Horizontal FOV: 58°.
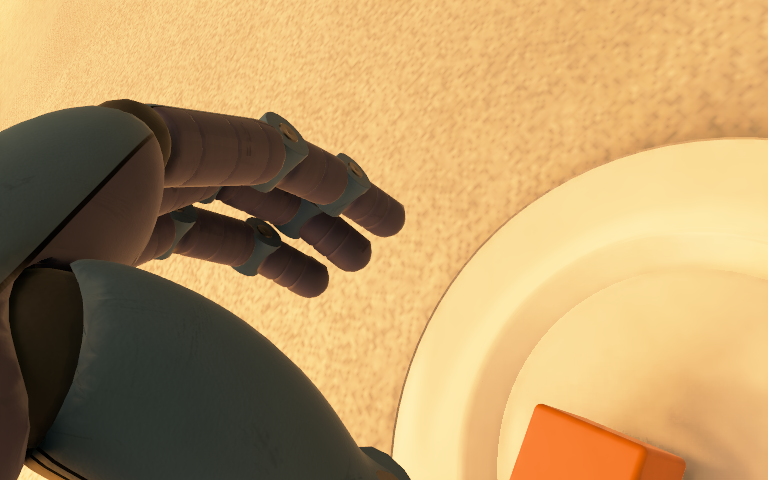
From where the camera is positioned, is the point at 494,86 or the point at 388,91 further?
the point at 388,91

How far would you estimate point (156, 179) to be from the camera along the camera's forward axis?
0.383 ft

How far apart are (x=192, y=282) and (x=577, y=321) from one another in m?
0.39

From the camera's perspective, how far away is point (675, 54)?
376mm

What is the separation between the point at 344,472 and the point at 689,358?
0.851 ft

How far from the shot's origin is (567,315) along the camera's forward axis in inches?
14.17

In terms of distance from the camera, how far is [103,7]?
1076 millimetres

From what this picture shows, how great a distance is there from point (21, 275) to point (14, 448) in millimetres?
22

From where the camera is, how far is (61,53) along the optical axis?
1.14 metres

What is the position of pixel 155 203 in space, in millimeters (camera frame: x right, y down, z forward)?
(-39, -6, 116)

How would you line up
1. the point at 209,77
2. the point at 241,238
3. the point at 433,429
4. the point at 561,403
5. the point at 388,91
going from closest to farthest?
the point at 241,238, the point at 561,403, the point at 433,429, the point at 388,91, the point at 209,77

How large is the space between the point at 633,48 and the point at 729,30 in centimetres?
5.2

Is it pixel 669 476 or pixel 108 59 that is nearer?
pixel 669 476

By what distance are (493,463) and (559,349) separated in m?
0.07

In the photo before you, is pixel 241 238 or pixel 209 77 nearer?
pixel 241 238

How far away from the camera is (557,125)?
0.41 meters

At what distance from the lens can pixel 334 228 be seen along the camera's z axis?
22.3cm

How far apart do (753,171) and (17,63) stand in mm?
1362

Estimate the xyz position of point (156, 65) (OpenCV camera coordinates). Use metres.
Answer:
(-0.284, -0.218, 0.856)

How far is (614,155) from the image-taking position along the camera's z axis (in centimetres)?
38.0

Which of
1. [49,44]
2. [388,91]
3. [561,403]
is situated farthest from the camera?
[49,44]

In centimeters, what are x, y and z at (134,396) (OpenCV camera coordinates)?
(-2.9, 1.8, 8.1)

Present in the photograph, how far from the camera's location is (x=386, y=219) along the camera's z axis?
0.22m
